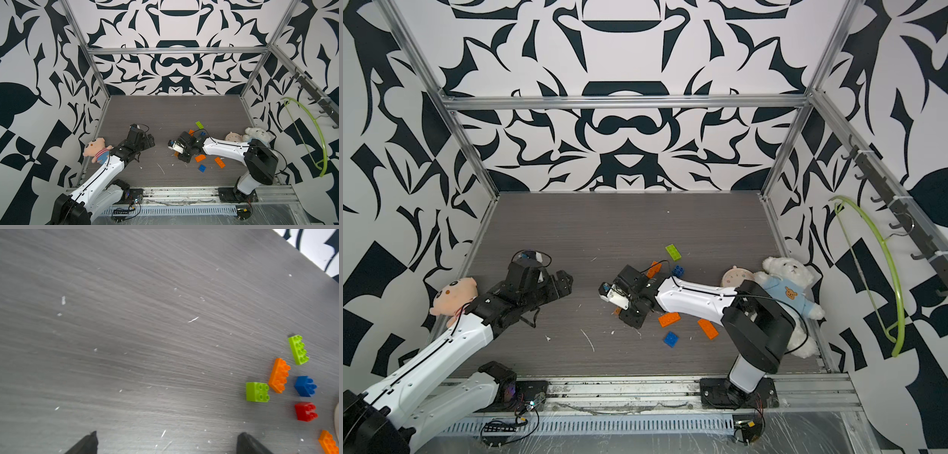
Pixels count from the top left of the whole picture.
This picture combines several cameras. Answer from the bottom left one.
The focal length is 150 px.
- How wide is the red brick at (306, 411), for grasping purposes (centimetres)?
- The true width of the red brick at (306, 411) is 4.0 centimetres.
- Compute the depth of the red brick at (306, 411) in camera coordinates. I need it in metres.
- The camera is separated from the red brick at (306, 411) by 0.313 metres.
